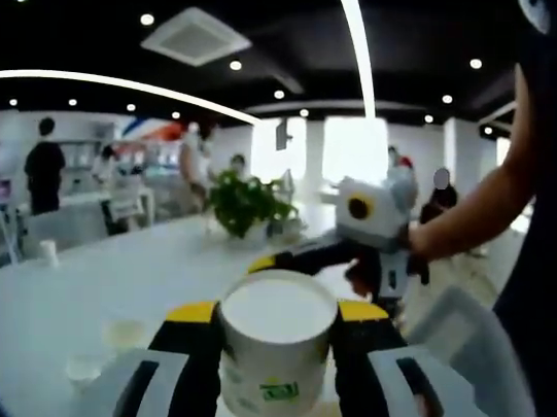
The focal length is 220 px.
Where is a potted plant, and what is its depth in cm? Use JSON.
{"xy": [246, 207], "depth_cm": 78.9}
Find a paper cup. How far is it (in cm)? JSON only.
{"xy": [265, 392], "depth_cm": 8.6}
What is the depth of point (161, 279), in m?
0.564
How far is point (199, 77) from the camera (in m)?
3.380
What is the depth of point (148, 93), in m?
4.008
